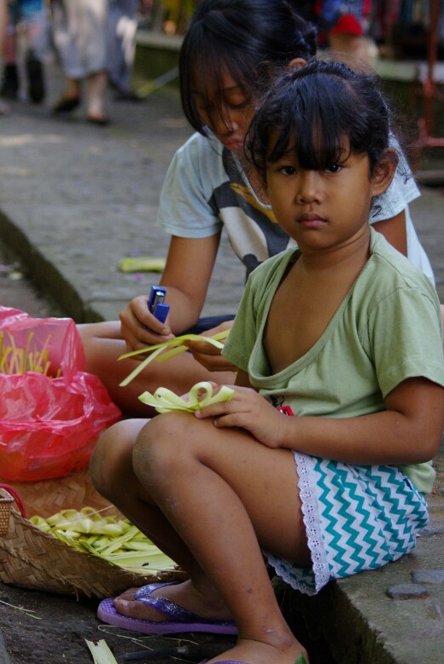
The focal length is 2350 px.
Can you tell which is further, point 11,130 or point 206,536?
point 11,130

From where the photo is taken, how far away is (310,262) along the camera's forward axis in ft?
12.8

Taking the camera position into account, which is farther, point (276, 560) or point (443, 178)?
point (443, 178)

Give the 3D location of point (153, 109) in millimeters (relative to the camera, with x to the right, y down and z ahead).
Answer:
(-541, -1755, 18539)

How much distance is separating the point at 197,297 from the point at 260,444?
1.74 meters

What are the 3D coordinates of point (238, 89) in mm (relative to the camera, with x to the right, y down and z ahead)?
(33, -482, 4676)

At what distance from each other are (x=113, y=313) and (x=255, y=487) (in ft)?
10.3

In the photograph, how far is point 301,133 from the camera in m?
3.60

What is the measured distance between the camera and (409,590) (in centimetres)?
360

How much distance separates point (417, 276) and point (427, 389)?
277 millimetres

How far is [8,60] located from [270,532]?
611 inches

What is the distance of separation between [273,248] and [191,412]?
1680mm

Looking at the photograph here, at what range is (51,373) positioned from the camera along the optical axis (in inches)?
221

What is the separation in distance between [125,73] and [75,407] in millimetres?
12374

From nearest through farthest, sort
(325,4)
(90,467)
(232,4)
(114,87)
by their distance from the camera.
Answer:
(90,467) < (232,4) < (325,4) < (114,87)

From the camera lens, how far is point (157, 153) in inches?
546

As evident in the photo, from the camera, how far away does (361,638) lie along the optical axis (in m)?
3.49

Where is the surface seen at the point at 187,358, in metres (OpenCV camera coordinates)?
(-0.08, 0.06, 5.36)

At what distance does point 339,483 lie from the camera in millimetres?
3686

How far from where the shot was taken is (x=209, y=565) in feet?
11.9

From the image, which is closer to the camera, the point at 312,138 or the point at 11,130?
the point at 312,138

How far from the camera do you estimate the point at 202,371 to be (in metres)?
5.34

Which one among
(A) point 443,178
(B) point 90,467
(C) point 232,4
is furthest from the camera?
(A) point 443,178
